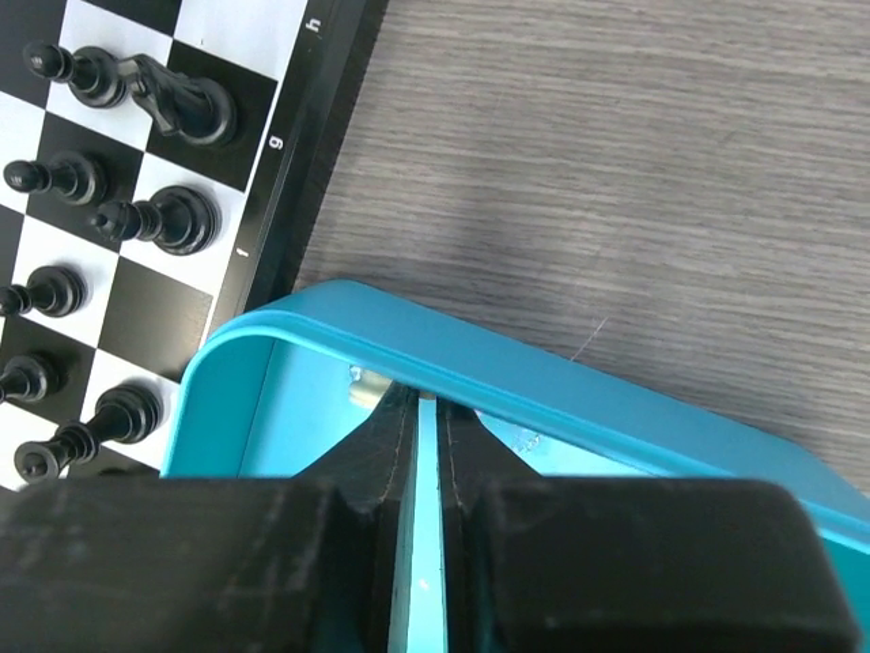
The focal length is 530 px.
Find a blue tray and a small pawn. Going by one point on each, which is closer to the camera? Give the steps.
Blue tray: pixel (267, 381), depth ≈ 17.8 cm
Small pawn: pixel (56, 291), depth ≈ 15.5 cm
Depths: 15.5 < 17.8
Closer: small pawn
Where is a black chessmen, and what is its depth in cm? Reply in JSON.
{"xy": [128, 415], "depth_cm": 16.0}
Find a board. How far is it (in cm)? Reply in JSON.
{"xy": [282, 55], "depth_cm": 14.0}
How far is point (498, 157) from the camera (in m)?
0.155
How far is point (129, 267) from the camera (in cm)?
15.8
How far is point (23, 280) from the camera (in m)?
0.164
